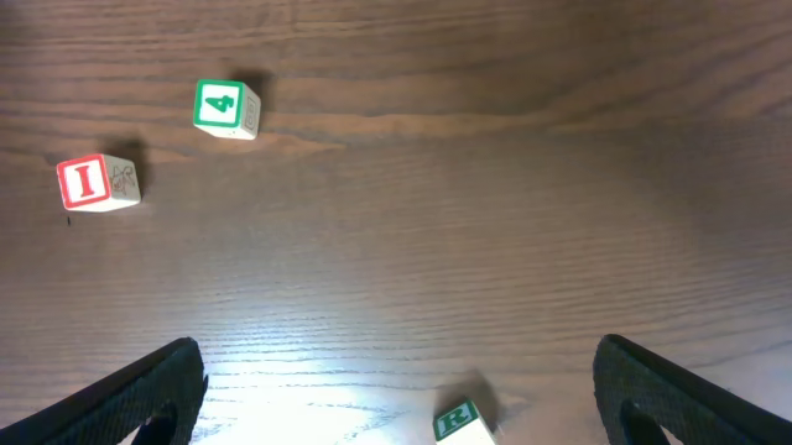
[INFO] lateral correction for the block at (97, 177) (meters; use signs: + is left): 0.182
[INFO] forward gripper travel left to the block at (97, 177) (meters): 0.160
